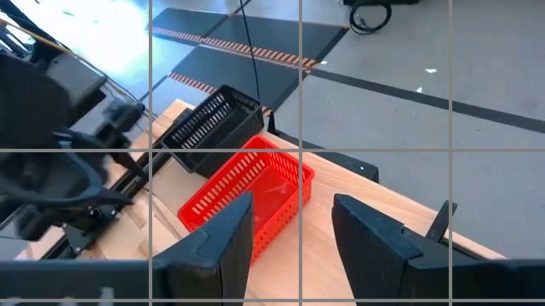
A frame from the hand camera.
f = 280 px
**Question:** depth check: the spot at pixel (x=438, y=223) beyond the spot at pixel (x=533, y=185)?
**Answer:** no

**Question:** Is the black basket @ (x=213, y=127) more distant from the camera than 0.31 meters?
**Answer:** yes

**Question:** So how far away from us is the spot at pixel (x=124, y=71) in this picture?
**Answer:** 2.97 meters

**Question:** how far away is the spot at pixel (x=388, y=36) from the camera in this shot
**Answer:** 1.90 meters

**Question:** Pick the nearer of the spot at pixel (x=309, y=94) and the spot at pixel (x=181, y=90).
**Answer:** the spot at pixel (x=309, y=94)

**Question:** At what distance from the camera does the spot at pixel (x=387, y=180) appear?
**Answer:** 1.30 meters

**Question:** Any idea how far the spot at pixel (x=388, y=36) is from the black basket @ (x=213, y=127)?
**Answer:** 1.83 meters

